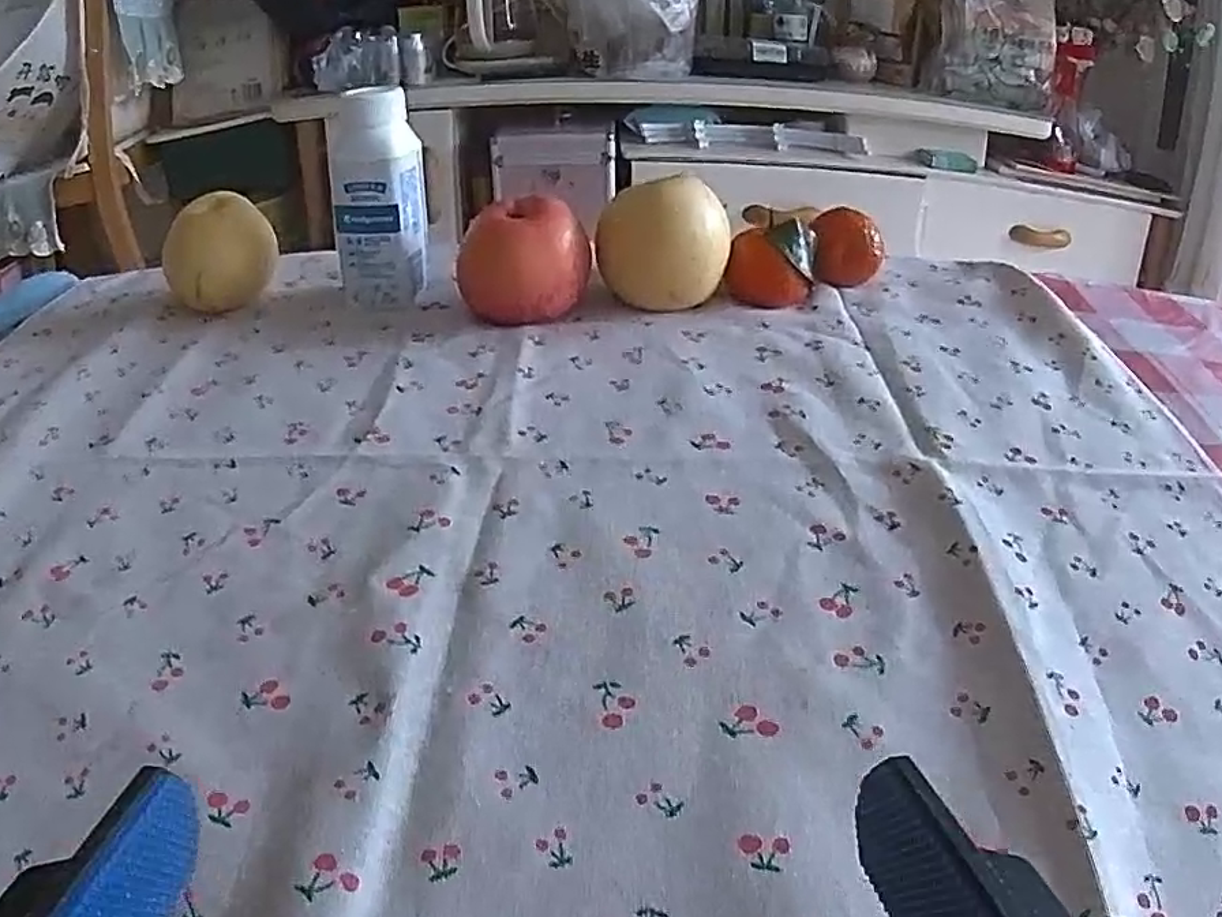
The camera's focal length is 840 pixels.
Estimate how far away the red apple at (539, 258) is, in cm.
46.7
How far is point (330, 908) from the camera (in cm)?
19.8
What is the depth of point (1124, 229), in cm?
132.7
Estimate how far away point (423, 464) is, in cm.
36.0
